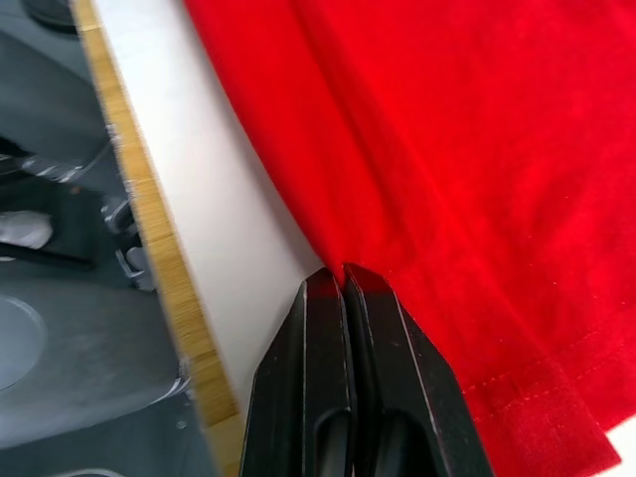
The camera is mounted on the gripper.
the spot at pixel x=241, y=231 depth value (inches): 4.2
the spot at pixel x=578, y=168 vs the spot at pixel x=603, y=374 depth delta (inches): 0.9
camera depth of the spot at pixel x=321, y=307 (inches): 2.9
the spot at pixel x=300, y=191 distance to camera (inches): 4.0
